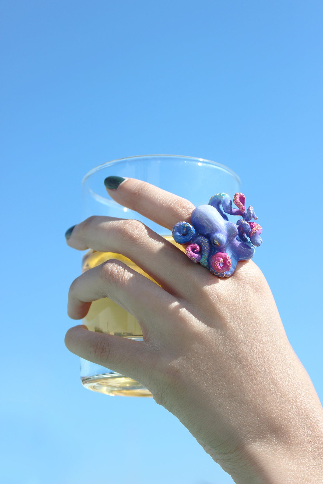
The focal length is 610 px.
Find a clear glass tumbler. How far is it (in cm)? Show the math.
Location: (100, 203)
Edges: (88, 387), (170, 155)
Span in the image = √((170 − 88)² + (387 − 155)²) = 246 px
True span ≈ 13.5 cm
Distance from the camera = focal length × true span ÷ span in the image = 610 × 13.5 ÷ 246 = 33.5 cm
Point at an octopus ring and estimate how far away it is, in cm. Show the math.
Location: (220, 234)
Edges: (186, 248), (257, 217)
Span in the image = √((257 − 186)² + (248 − 217)²) = 77 px
True span ≈ 3.7 cm
Distance from the camera = focal length × true span ÷ span in the image = 610 × 3.7 ÷ 77 = 29.3 cm
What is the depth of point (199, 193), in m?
0.335
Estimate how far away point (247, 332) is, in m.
0.287
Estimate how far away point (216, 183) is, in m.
0.340
